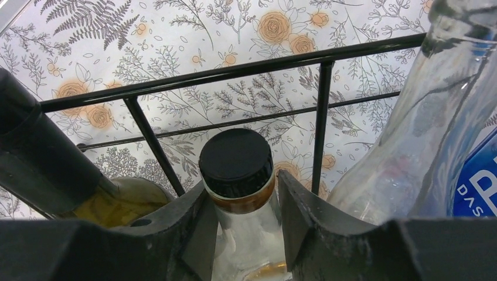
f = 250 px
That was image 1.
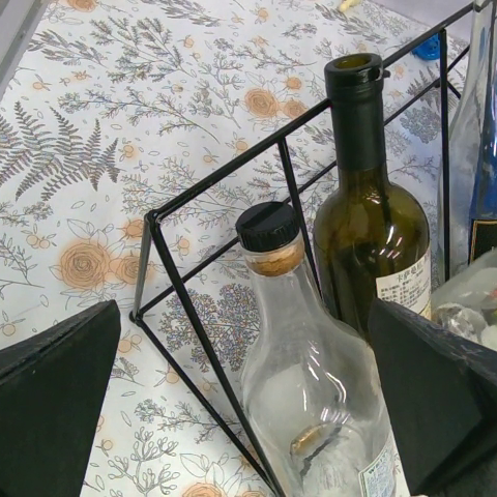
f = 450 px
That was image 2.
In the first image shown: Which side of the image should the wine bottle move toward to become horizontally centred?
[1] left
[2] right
2
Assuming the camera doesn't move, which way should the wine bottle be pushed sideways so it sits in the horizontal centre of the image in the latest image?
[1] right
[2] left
2
